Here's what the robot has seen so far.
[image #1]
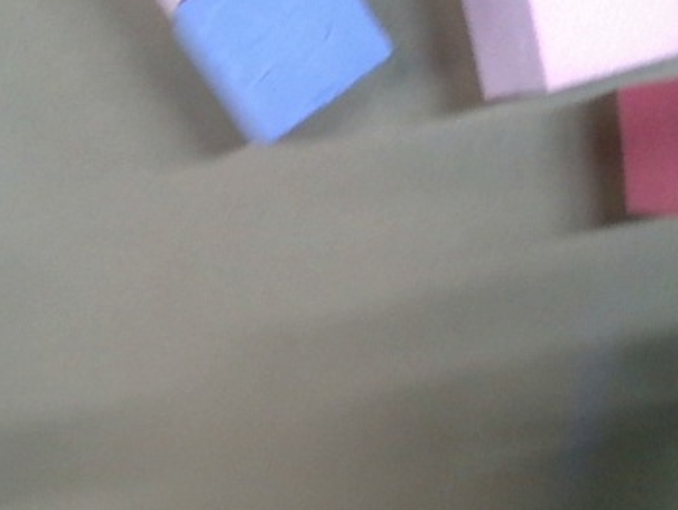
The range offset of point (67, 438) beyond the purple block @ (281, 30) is fifty-nine millimetres.
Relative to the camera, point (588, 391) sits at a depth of three hundred eighty-eight millimetres.
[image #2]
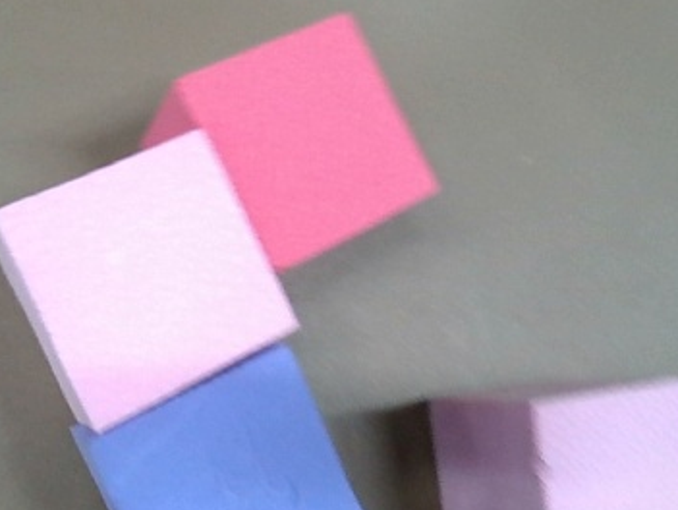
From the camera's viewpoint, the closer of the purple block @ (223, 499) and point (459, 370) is the purple block @ (223, 499).
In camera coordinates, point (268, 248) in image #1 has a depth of three hundred forty-five millimetres.
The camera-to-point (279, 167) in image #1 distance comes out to three hundred forty-one millimetres.
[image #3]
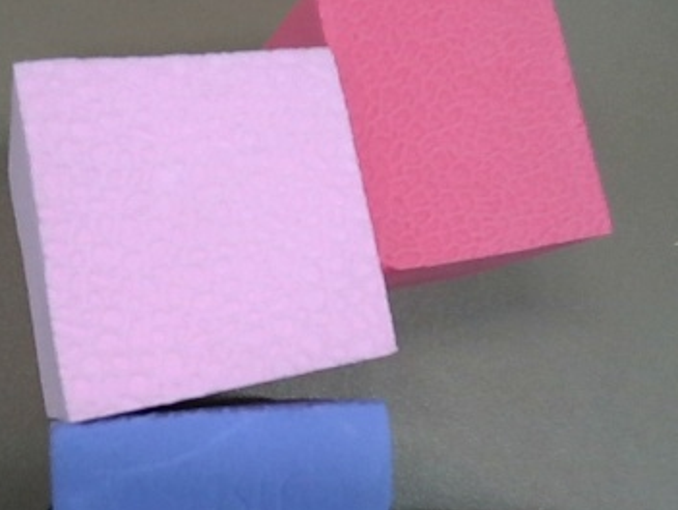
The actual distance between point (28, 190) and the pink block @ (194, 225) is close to thirty millimetres.
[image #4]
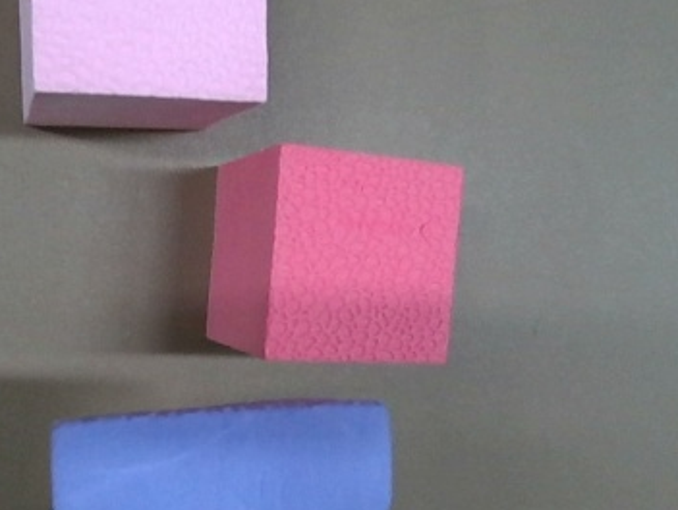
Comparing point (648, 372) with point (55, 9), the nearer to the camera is point (55, 9).
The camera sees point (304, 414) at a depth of one hundred thirty-one millimetres.
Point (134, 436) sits one hundred twenty millimetres from the camera.
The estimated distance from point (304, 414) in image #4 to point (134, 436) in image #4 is thirty millimetres.
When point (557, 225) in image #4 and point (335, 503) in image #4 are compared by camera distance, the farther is point (557, 225) in image #4.
